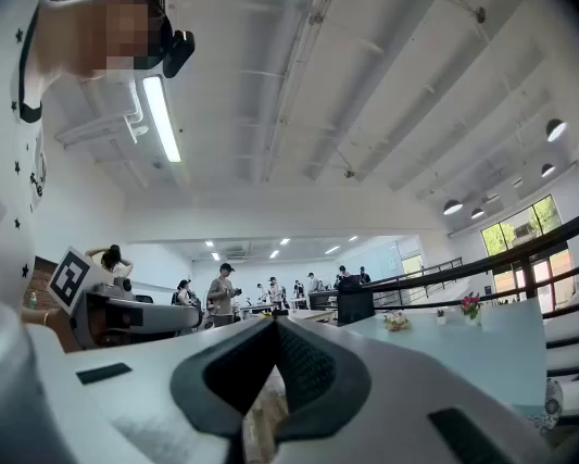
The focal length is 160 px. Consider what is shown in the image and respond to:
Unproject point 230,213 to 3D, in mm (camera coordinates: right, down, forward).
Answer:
(-1097, -348, 2948)

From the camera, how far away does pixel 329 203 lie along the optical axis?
372.1 cm

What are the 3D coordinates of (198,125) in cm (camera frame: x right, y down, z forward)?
(-132.0, -157.8, 196.2)

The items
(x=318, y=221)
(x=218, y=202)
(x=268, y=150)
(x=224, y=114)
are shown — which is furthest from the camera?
(x=318, y=221)

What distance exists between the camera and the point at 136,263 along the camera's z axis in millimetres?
2699

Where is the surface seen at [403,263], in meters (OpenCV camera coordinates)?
(3.946, 1.074, 5.053)

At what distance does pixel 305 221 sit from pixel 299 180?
0.994 m

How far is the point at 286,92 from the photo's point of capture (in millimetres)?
1671

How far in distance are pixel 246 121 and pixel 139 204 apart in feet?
8.327

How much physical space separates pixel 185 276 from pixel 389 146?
7.103 meters

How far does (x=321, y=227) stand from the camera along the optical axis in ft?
11.267

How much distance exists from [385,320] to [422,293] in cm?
518.4

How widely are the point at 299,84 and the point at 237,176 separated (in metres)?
2.097

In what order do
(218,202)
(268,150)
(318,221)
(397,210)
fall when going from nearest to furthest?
(268,150)
(218,202)
(318,221)
(397,210)

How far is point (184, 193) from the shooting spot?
278.3cm

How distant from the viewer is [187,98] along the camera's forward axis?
5.097ft

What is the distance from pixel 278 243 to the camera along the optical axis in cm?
550.4

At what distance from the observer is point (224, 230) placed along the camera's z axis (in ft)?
9.231

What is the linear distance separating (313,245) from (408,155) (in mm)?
3922

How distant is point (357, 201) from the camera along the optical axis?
13.253 feet

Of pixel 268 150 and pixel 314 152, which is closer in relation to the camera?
pixel 268 150

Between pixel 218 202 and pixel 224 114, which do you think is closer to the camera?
pixel 224 114

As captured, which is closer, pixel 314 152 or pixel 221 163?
pixel 221 163
